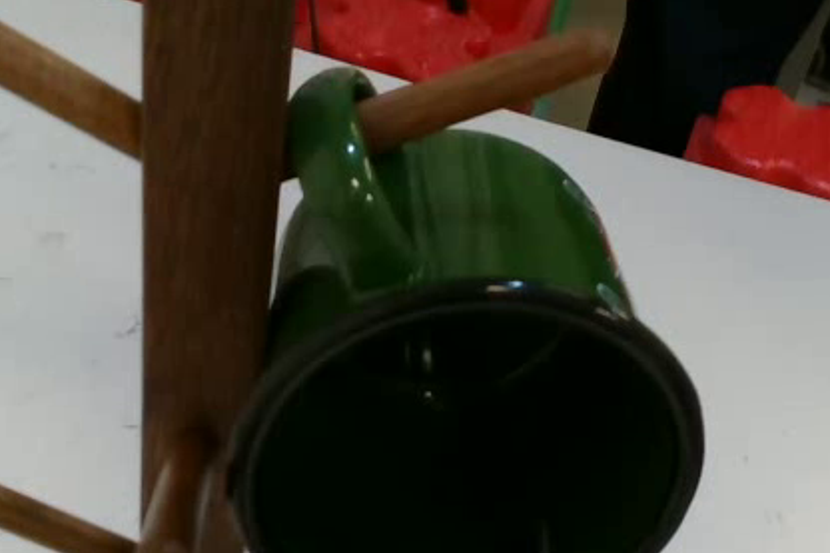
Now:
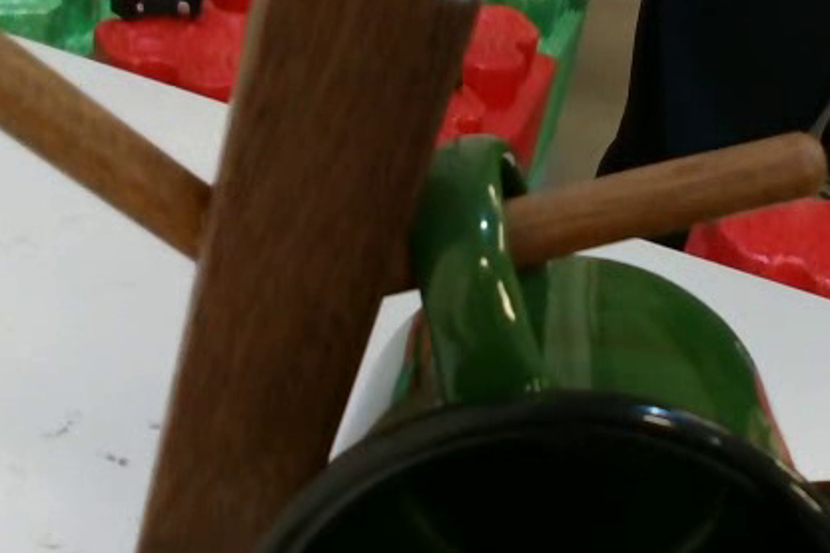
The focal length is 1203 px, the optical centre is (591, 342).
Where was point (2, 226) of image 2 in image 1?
[62, 155]
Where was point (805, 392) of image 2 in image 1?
[791, 282]
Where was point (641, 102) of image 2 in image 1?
[640, 19]
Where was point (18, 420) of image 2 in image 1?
[94, 323]
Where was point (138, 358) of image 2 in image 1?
hidden
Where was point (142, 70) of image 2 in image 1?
hidden
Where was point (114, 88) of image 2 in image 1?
hidden
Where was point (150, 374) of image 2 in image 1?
hidden
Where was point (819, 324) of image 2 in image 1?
[804, 220]
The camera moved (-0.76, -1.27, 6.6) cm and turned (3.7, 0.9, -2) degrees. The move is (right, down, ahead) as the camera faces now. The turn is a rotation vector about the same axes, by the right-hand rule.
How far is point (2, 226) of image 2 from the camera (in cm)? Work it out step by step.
Same point in image 1: (62, 155)
Lens distortion: small
Corrected for the turn = (62, 155) rotated by (-3.7, -0.9, 2) degrees = (49, 214)
Parallax in x = 49 - 2 = 47 px
Pixels from centre = 49 - 591 = -542 px
Depth = (focal length × move right - pixels from centre × move ahead) / parallax = (1203 × (-0.76) - (-542) × 6.6) / 47 = (-914.28 - (-3577.2)) / 47 = 2662.92 / 47 = 56.7 cm
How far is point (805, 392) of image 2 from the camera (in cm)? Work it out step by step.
Same point in image 1: (791, 282)
Lens distortion: small
Corrected for the turn = (791, 282) rotated by (-3.7, -0.9, 2) degrees = (772, 366)
Parallax in x = 772 - 805 = -33 px
Pixels from centre = 772 - 591 = 181 px
Depth = (focal length × move right - pixels from centre × move ahead) / parallax = (1203 × (-0.76) - 181 × 6.6) / (-33) = (-914.28 - 1194.6) / (-33) = -2108.88 / (-33) = 63.9 cm
